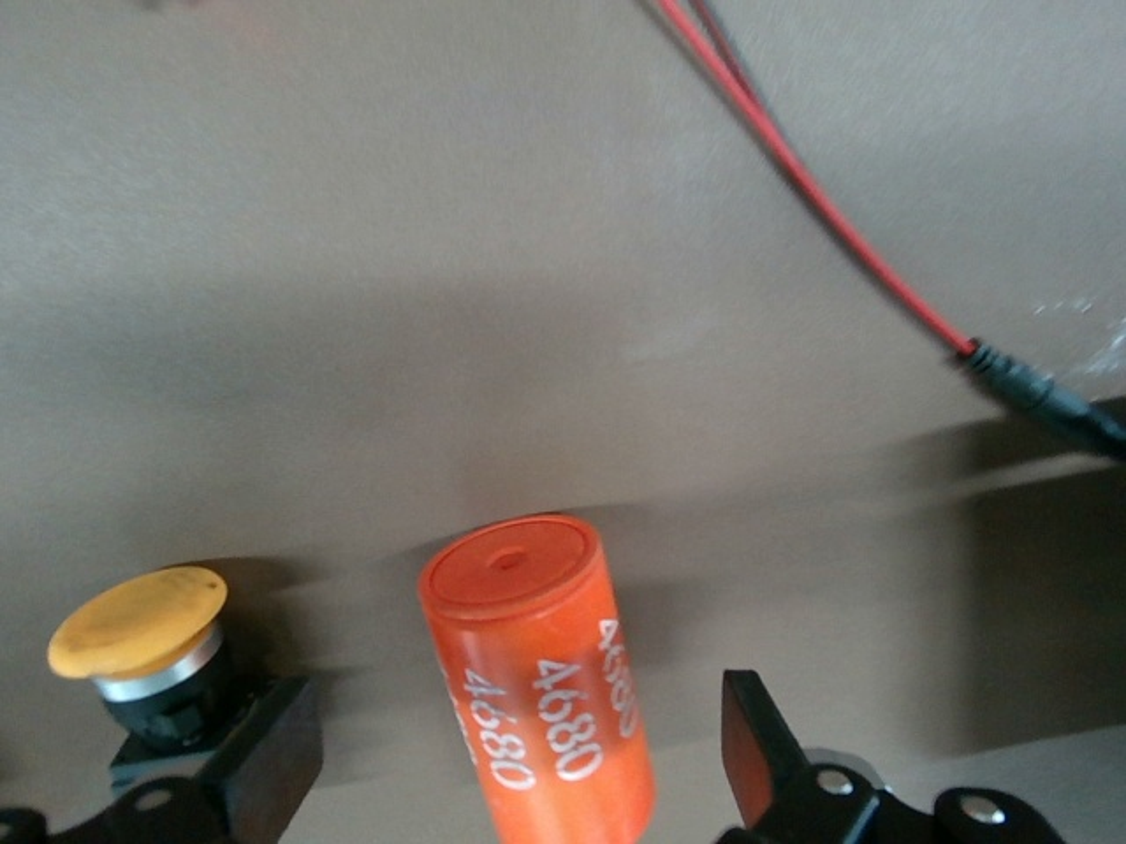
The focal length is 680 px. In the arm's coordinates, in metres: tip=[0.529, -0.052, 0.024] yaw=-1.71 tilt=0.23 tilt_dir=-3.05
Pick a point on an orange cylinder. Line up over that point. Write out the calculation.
Orange cylinder: at (537, 676)
Going straight down, the gripper lands at: (526, 687)
Error right in the picture ≈ 0.003 m
Error up in the picture ≈ 0.010 m
Picture right, in the arm's axes = (cos(yaw), sin(yaw)) = (cos(-1.71), sin(-1.71)) = (-0.139, -0.990)
Picture up, in the arm's axes = (-sin(yaw), cos(yaw)) = (0.990, -0.139)
Move = error right · picture right + error up · picture up = 0.003 · (-0.139, -0.990) + 0.010 · (0.990, -0.139) = (0.009, -0.004) m
New position = tip + move = (0.529, -0.052) + (0.009, -0.004) = (0.538, -0.056) m
Distance to move = √(0.009² + (-0.004)²) = 0.010 m
Lined up to begin with (within 0.02 m)? 0.010 < 0.02, so yes
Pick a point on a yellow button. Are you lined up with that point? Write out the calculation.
Yellow button: at (150, 642)
Going straight down, the gripper lands at: (526, 687)
Error right in the picture ≈ -0.089 m
Error up in the picture ≈ 0.014 m
Picture right, in the arm's axes = (cos(yaw), sin(yaw)) = (cos(-1.71), sin(-1.71)) = (-0.139, -0.990)
Picture up, in the arm's axes = (-sin(yaw), cos(yaw)) = (0.990, -0.139)
Move = error right · picture right + error up · picture up = -0.089 · (-0.139, -0.990) + 0.014 · (0.990, -0.139) = (0.026, 0.086) m
New position = tip + move = (0.529, -0.052) + (0.026, 0.086) = (0.555, 0.034) m
Distance to move = √(0.026² + 0.086²) = 0.090 m
Lined up (within 0.02 m)? 0.090 ≥ 0.02, so no
